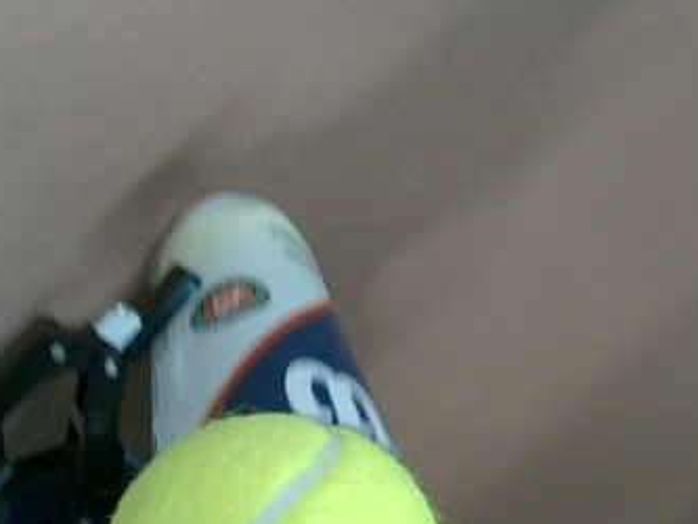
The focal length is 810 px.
### I need to know which is nearer the camera, the surface at 279,441 or the surface at 15,139.
the surface at 279,441

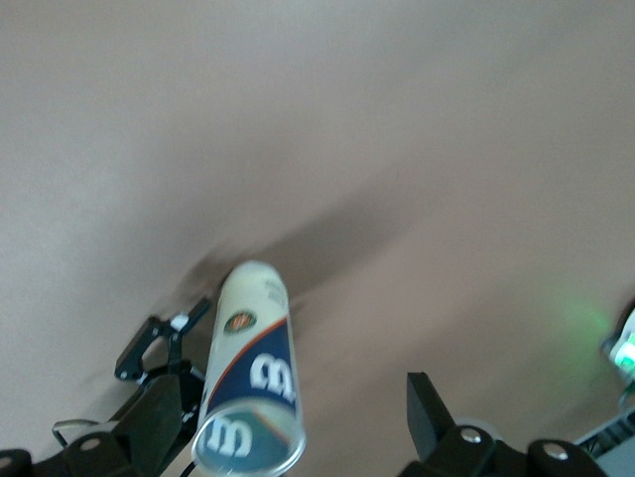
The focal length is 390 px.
### I need to know which is nearer the camera, the surface at 495,199 or the surface at 166,95.
the surface at 166,95

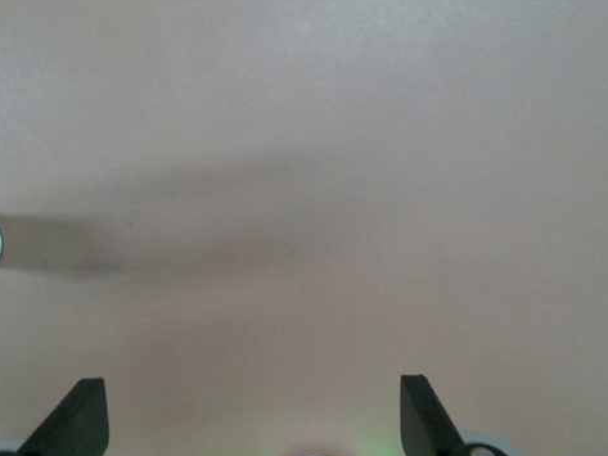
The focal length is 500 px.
### I need to know which is nearer the camera, the surface at 59,62 or the surface at 103,400.
the surface at 103,400

